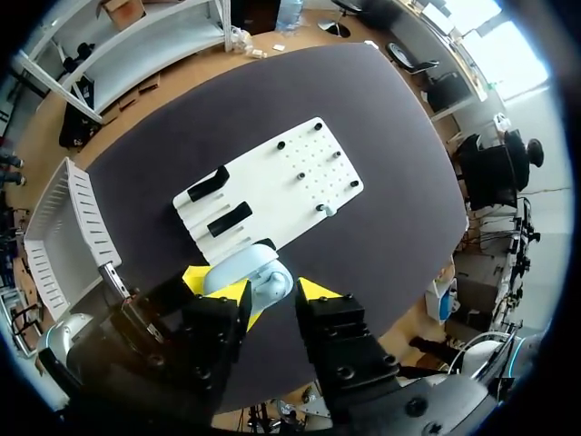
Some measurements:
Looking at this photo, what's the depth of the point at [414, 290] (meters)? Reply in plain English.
Relative to the camera, the point at [414, 290] sits at a depth of 0.358m.

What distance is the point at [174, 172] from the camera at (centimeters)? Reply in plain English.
The range from the camera to the point at [174, 172] is 28.4cm.

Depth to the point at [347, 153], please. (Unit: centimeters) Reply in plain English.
From the viewpoint of this photo, the point at [347, 153] is 33.4cm away.

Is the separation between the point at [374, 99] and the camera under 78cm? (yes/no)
yes

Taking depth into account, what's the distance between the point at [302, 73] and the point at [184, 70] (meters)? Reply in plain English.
Going straight from the point at [302, 73] to the point at [184, 70] covers 1.229m.

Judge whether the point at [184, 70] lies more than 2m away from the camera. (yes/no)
no

